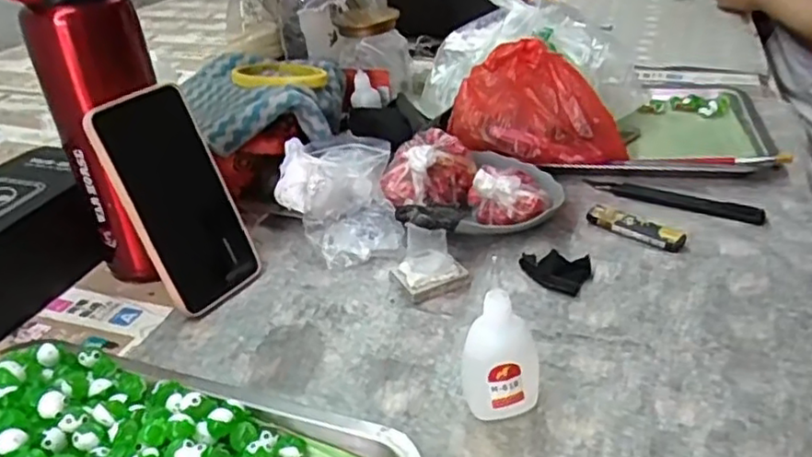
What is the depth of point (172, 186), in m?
0.486
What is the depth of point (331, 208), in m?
0.535
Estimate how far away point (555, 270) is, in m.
0.502
